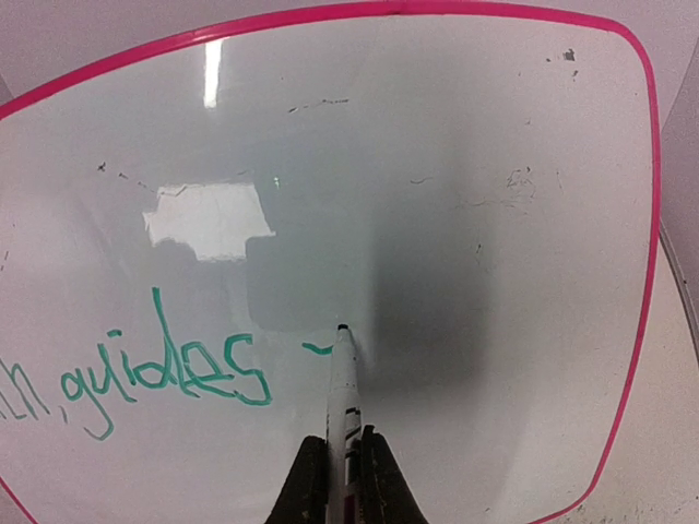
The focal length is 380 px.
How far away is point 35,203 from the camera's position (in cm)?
11.6

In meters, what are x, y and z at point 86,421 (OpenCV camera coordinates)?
(-0.125, 0.078, 0.145)

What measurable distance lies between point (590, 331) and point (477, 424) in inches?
2.66

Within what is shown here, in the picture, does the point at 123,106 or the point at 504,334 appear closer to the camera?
the point at 123,106

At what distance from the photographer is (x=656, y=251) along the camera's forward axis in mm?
138

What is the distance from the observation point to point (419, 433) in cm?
15.3

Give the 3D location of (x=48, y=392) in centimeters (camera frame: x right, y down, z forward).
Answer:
(-14.5, 6.4, 14.0)

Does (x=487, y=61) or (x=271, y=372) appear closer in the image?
(x=487, y=61)

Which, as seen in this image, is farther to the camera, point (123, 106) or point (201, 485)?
point (201, 485)

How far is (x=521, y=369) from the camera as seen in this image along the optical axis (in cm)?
14.8

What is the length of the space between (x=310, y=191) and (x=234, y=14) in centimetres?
6.8

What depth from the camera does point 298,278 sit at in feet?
0.429

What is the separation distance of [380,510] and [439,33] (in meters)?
0.138

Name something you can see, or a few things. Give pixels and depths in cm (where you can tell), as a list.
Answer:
- short green stroke [317,348]: 13.9 cm
- white marker [342,382]

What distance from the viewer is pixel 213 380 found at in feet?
0.461

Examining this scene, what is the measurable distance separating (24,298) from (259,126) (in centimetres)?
13.0

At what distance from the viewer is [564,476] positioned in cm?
17.5

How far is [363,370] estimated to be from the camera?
14.2 cm
